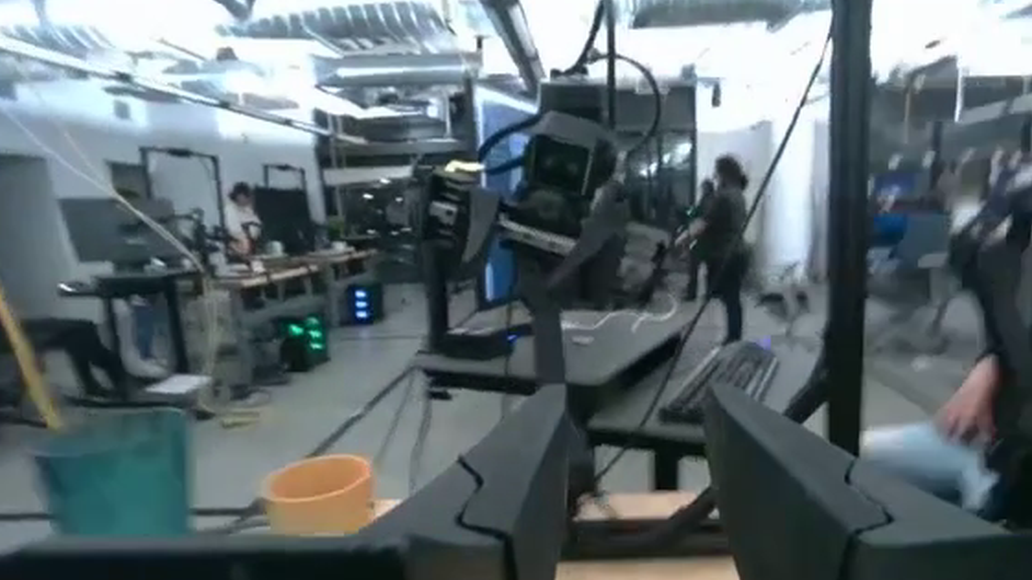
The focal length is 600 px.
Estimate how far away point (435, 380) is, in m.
1.261
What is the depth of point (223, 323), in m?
4.163
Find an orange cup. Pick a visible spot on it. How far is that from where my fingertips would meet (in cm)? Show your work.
Where the fingertips would meet: at (638, 415), depth ≈ 11.0 cm
Orange cup: at (315, 514), depth ≈ 42.7 cm
Forward = object depth - fingertip depth = 42.7 - 11.0 = 31.7 cm
Right of the fingertips ≈ -20.4 cm
Down from the fingertips ≈ 12.8 cm
Total distance = √(forward² + right² + down²) = √(31.7² + (-20.4)² + 12.8²) = 39.8 cm
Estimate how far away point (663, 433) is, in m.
1.055
